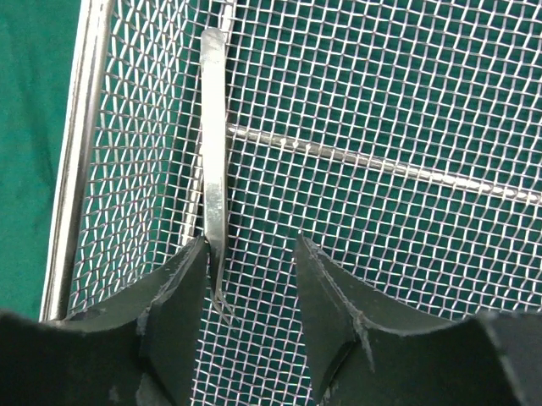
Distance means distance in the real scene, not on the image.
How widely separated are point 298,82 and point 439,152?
2.52 inches

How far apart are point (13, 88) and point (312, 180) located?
13.5 centimetres

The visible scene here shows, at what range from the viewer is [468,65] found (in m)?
0.146

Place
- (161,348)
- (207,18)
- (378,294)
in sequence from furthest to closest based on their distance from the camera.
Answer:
(207,18), (378,294), (161,348)

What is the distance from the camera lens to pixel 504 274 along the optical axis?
160 mm

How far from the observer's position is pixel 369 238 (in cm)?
16.0

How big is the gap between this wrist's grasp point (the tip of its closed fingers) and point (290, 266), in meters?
0.024

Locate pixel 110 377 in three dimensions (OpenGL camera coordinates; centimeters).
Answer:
(-2.3, -2.5, -5.1)

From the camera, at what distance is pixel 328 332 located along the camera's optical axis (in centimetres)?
7.5

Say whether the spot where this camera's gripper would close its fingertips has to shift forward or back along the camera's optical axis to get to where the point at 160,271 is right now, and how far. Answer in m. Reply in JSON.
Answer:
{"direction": "back", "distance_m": 0.045}

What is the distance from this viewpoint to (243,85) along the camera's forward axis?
0.491 feet

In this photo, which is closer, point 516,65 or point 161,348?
point 161,348

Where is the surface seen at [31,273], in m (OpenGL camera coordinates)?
(-0.113, -0.033, -0.166)

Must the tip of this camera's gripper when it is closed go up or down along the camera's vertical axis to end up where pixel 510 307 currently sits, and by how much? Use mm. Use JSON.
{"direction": "down", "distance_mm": 28}

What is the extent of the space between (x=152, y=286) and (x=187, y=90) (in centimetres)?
8.9

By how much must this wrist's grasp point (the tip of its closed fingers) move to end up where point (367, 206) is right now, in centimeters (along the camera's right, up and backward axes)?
(4.9, 1.6, -0.8)

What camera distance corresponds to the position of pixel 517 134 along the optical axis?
0.150 metres

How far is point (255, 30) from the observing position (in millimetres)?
146

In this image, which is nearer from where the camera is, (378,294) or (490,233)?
(378,294)

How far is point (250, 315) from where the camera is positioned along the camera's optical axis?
167 mm

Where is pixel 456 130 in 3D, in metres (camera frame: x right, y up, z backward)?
(0.074, 0.029, -0.151)

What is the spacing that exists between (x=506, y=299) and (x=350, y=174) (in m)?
0.087

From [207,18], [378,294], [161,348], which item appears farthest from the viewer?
[207,18]

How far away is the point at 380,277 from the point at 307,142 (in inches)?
2.64

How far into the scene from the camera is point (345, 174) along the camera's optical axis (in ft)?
0.508

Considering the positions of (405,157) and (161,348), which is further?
(405,157)

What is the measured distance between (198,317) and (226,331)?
62 mm
